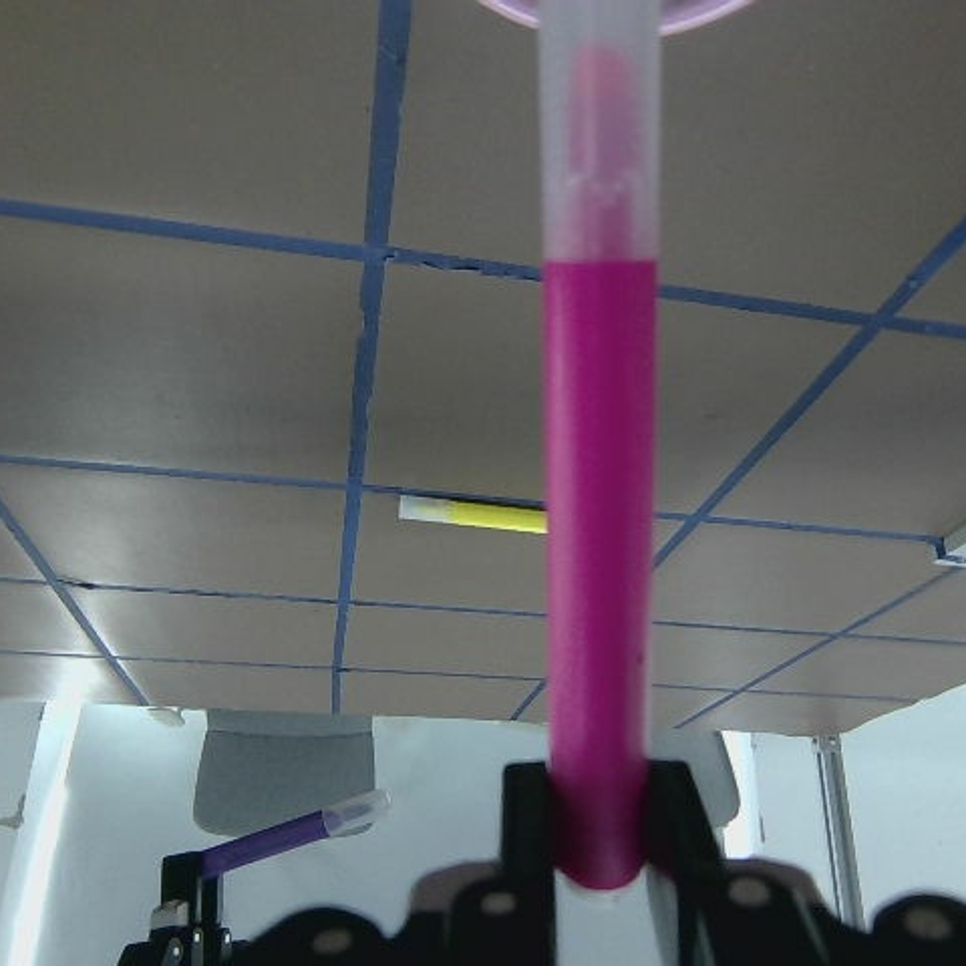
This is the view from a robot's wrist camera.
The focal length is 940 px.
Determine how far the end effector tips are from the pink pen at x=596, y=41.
12.1 centimeters
